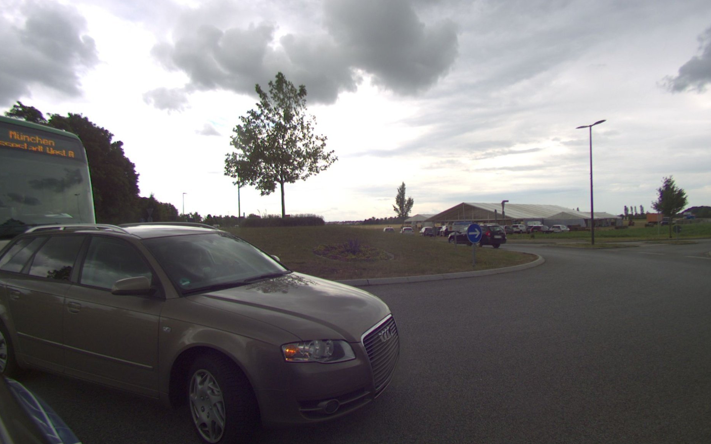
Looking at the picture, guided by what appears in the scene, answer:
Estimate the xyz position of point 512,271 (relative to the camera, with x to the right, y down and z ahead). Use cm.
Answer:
(439, 135, 1083)

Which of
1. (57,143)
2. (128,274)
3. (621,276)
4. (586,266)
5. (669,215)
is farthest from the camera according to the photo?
(669,215)

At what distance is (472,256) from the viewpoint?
45.9ft

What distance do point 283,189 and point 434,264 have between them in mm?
10734

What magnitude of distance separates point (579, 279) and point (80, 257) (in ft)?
33.3

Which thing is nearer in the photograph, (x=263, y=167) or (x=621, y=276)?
(x=621, y=276)

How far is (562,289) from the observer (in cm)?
800

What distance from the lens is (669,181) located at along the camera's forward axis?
38.5 metres

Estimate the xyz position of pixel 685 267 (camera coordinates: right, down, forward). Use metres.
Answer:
(10.49, 1.41, 12.43)

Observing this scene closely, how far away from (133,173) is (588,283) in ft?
190

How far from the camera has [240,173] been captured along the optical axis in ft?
64.6

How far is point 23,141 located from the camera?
582cm

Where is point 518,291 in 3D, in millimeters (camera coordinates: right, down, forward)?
(3288, 1372, 7830)

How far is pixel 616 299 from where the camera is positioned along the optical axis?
7.00 m

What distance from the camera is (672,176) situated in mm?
38440

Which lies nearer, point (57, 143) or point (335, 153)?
point (57, 143)

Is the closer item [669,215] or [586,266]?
[586,266]

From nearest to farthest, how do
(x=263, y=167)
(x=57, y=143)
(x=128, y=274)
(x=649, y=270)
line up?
(x=128, y=274), (x=57, y=143), (x=649, y=270), (x=263, y=167)

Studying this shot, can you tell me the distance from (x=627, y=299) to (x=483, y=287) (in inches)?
98.0

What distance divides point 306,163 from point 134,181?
43999 mm

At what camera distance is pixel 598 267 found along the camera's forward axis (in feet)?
40.7

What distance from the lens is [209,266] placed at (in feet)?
13.1

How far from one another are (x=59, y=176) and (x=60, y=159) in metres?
0.50
